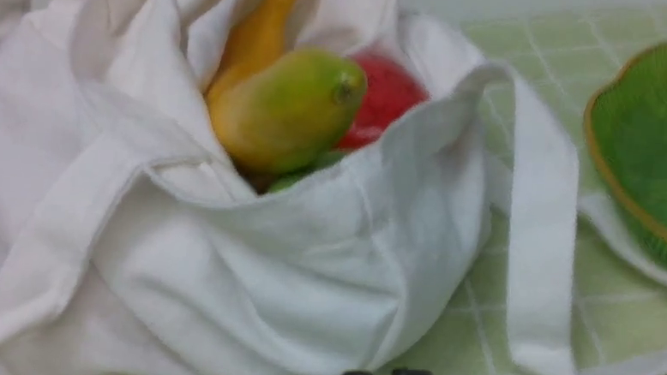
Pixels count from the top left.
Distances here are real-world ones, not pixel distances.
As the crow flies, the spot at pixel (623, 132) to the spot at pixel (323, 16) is 17 cm.
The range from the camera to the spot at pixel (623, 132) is 41 cm.
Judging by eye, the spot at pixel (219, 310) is 28 cm from the camera.
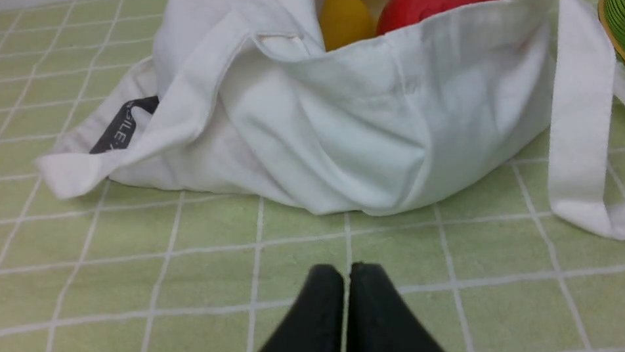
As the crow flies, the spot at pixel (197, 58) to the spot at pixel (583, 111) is 18 cm.
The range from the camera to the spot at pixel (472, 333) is 26 cm.
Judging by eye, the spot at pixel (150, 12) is 53 cm from the camera.
